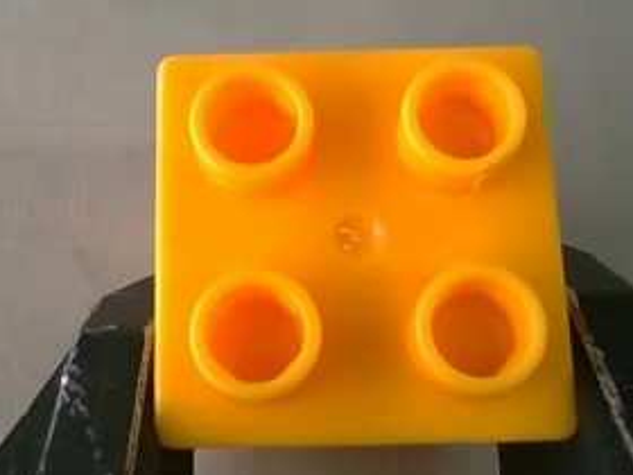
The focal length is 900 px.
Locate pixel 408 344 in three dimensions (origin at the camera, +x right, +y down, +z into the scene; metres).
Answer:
(0.007, 0.009, 0.073)

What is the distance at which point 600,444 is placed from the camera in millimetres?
71

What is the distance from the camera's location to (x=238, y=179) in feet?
0.243

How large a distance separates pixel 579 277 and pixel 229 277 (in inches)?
1.40

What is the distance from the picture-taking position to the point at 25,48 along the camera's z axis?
0.385 ft

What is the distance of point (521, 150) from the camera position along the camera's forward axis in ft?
0.258

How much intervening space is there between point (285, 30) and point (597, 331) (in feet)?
0.207

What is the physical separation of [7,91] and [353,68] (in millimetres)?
56

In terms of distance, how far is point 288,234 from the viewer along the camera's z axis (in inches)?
2.98

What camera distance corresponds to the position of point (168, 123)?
79 mm

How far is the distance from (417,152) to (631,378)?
0.025 m

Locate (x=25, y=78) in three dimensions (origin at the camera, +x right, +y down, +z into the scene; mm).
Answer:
(-39, -21, 116)

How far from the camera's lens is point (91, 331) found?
82 mm

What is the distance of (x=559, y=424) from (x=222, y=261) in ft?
0.100

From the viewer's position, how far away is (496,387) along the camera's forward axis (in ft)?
0.231

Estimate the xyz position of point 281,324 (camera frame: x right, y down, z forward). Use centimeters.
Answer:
(-0.3, 0.7, 7.3)

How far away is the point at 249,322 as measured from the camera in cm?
7.3

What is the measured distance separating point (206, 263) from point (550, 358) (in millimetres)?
29
